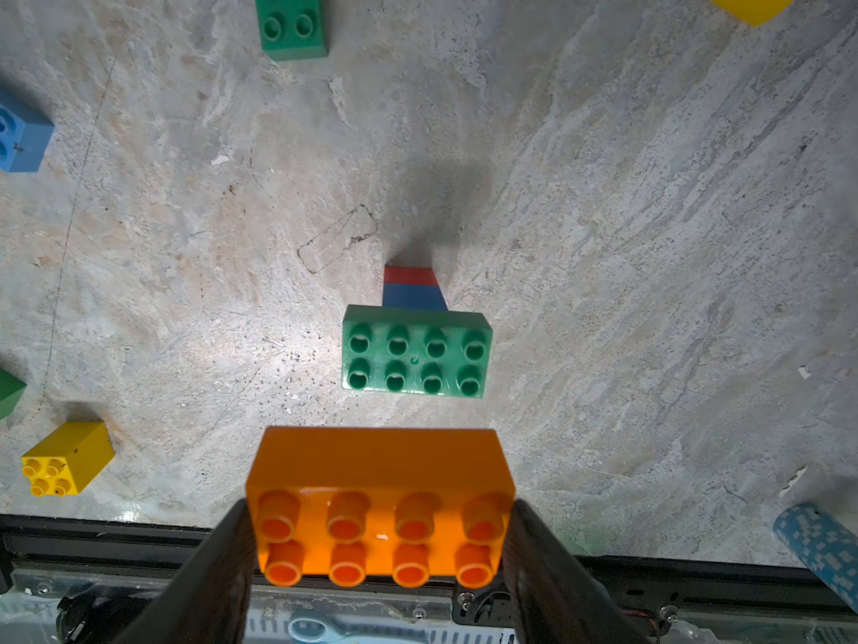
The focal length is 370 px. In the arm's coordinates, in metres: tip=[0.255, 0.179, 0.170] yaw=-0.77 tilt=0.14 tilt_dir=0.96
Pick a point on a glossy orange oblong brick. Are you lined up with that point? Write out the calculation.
Glossy orange oblong brick: pixel (382, 476)
Going straight down, the gripper lands at: (379, 522)
Gap right in the picture ≈ 0.001 m
Gap up in the picture ≈ 0.016 m
Picture right, in the arm's axes = (cos(yaw), sin(yaw)) = (cos(-0.77), sin(-0.77)) = (0.718, -0.696)
Picture up, in the arm's axes = (-sin(yaw), cos(yaw)) = (0.696, 0.718)
Move = gap right · picture right + gap up · picture up = 0.001 · (0.718, -0.696) + 0.016 · (0.696, 0.718) = (0.012, 0.011) m
Goal = tip + move = (0.255, 0.179) + (0.012, 0.011) = (0.267, 0.190) m
Length of the move = √(0.012² + 0.011²) = 0.016 m
Lined up (within 0.02 m)? 0.016 < 0.02, so yes
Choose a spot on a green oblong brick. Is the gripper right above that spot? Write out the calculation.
Green oblong brick: pixel (415, 353)
Going straight down, the gripper lands at: (379, 522)
Gap right in the picture ≈ 0.014 m
Gap up in the picture ≈ 0.013 m
Picture right, in the arm's axes = (cos(yaw), sin(yaw)) = (cos(-0.77), sin(-0.77)) = (0.718, -0.696)
Picture up, in the arm's axes = (-sin(yaw), cos(yaw)) = (0.696, 0.718)
Move = gap right · picture right + gap up · picture up = 0.014 · (0.718, -0.696) + 0.013 · (0.696, 0.718) = (0.019, 0.000) m
Goal = tip + move = (0.255, 0.179) + (0.019, 0.000) = (0.274, 0.179) m
Length of the move = √(0.019² + 0.000²) = 0.019 m
Lined up (within 0.02 m)? 0.019 < 0.02, so yes
